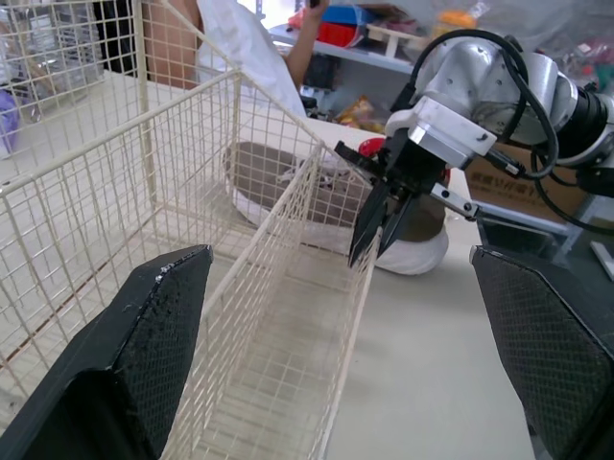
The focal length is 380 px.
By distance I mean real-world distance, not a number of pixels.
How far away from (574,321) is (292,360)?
0.267 meters

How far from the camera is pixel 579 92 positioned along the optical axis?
313 mm

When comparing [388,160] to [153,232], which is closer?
[388,160]

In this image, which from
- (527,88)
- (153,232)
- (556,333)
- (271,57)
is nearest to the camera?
(556,333)

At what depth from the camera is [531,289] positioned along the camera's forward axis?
72mm

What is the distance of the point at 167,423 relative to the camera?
2.85 inches

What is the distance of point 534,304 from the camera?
0.071 metres

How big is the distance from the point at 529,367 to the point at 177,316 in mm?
70

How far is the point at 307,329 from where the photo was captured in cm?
33.2

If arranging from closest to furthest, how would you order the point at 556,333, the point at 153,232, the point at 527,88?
the point at 556,333
the point at 527,88
the point at 153,232

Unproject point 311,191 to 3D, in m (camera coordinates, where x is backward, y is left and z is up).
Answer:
(-0.356, -0.003, 0.037)

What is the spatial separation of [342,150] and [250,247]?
13.2cm

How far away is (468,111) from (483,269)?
0.223 meters

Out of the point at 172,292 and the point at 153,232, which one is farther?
the point at 153,232

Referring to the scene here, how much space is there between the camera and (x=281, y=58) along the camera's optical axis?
1.130m

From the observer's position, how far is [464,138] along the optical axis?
24.2 centimetres

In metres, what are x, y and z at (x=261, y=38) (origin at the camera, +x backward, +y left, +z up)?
(-1.037, 0.128, 0.530)

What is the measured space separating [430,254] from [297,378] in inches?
7.70

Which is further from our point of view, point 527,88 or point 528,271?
point 527,88

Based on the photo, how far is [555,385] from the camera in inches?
2.54

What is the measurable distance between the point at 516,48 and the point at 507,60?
2.4 cm

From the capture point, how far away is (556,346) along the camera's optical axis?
0.064 metres

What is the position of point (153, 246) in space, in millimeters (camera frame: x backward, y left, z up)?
(-375, 153, -16)
